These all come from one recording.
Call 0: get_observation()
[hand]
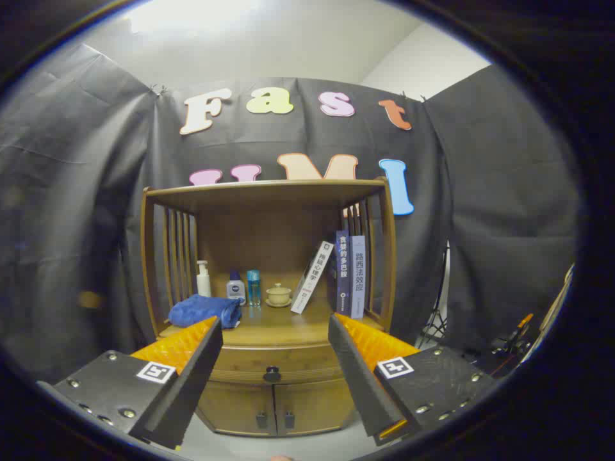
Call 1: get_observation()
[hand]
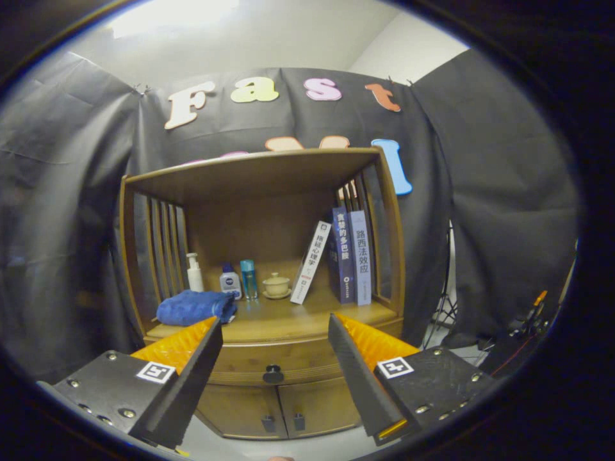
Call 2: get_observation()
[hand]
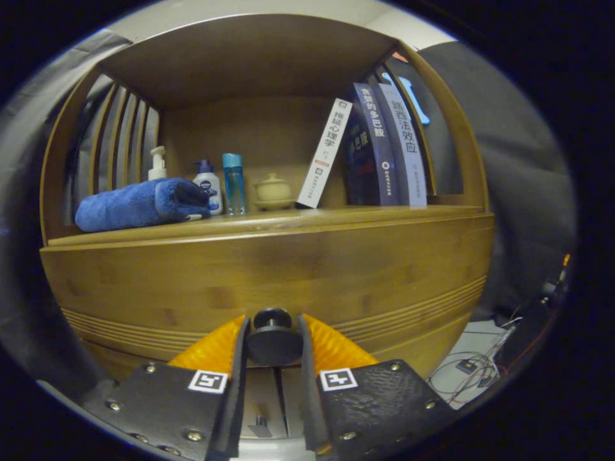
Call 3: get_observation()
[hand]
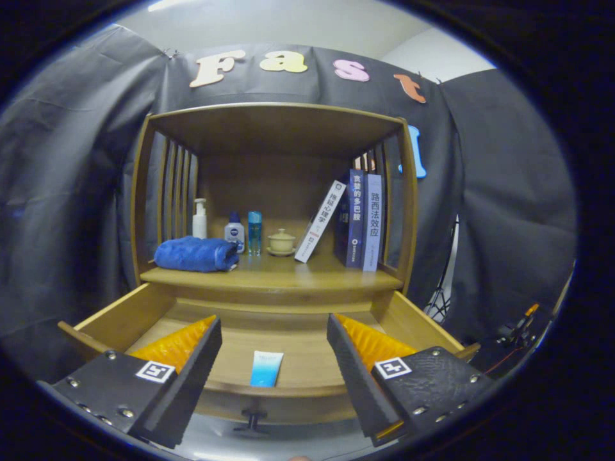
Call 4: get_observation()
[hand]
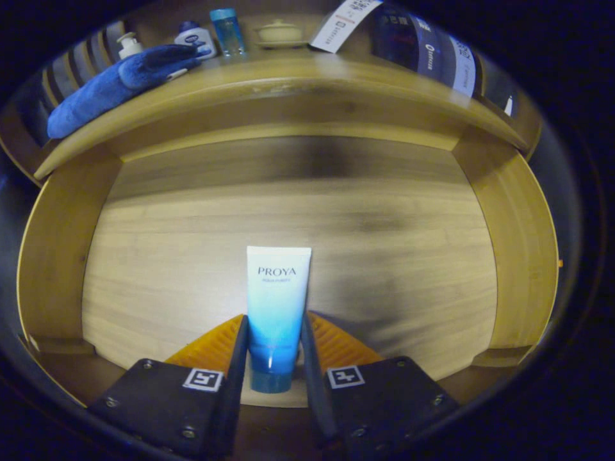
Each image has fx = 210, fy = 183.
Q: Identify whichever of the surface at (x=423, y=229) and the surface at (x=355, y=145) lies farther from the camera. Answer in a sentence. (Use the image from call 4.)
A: That would be the surface at (x=355, y=145).
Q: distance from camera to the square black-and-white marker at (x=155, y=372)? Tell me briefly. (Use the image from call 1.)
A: Approximately 0.046 metres.
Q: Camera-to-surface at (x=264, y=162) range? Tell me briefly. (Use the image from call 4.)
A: 0.219 metres.
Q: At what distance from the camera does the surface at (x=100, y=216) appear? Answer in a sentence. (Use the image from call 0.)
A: It's 0.486 metres away.
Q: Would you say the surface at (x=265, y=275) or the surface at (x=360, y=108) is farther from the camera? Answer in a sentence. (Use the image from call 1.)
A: The farther one is the surface at (x=360, y=108).
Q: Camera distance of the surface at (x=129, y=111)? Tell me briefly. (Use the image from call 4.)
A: Roughly 0.095 metres.
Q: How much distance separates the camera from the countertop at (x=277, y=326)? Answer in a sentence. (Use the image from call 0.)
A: The camera is 0.478 metres from the countertop at (x=277, y=326).
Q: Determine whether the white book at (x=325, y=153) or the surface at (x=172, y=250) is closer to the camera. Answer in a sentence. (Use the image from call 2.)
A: The surface at (x=172, y=250) is closer.
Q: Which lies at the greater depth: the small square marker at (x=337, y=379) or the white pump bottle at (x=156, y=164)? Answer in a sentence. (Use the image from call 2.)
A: It's the white pump bottle.
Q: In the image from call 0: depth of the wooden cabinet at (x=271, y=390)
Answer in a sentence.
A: That's 0.346 metres.
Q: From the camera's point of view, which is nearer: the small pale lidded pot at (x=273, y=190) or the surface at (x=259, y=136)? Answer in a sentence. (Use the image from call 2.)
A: The small pale lidded pot at (x=273, y=190) is the nearer one.
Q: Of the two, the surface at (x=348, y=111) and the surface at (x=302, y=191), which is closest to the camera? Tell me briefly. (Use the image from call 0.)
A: the surface at (x=302, y=191)
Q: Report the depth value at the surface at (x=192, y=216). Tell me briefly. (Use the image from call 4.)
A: 0.187 metres.
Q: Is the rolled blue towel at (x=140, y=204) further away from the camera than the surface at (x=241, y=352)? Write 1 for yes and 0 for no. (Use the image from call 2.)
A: 1
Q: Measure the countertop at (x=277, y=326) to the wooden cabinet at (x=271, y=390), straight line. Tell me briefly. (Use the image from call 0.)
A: Around 0.200 metres, point to point.
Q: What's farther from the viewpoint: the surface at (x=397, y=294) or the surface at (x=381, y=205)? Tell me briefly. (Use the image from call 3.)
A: the surface at (x=381, y=205)
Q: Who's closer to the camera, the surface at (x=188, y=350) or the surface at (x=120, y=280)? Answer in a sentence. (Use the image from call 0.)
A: The surface at (x=188, y=350) is in front.
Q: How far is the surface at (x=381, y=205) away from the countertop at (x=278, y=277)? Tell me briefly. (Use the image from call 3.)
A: Just about 0.294 metres.
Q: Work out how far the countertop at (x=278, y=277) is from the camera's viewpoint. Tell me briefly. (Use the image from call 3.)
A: Roughly 0.402 metres from the viewpoint.
